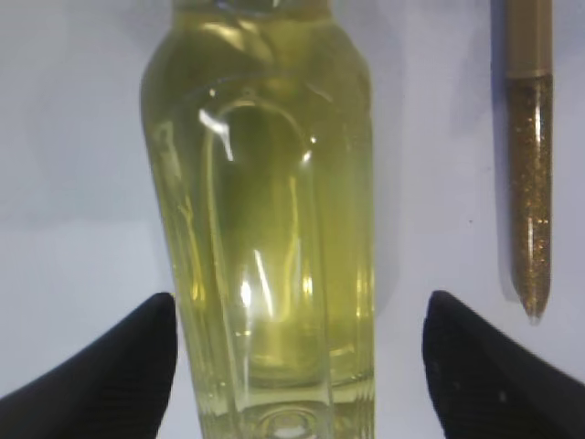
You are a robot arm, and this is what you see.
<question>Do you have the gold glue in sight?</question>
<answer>Yep.</answer>
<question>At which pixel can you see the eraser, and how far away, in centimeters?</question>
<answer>No eraser in this image.</answer>
